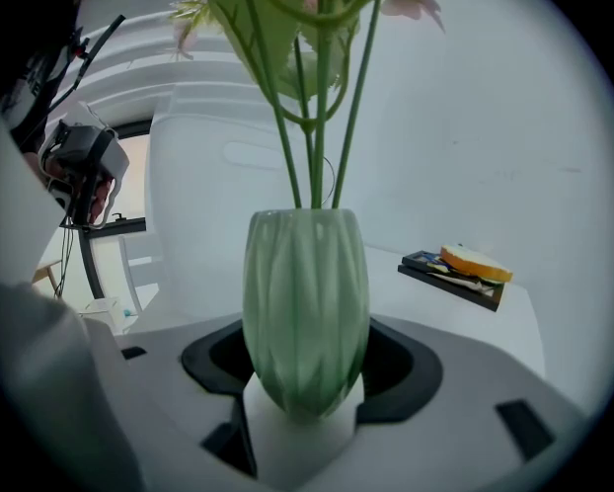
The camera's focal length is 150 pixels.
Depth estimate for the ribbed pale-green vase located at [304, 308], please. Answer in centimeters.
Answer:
5.5 centimeters
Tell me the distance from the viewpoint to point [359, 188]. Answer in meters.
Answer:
0.540 meters
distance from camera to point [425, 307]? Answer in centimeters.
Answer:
17.6 centimeters
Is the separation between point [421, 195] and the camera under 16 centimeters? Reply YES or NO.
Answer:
NO
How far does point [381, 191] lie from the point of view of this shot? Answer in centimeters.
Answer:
46.1 centimeters
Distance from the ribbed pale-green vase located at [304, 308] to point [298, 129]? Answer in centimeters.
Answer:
124.5 centimeters
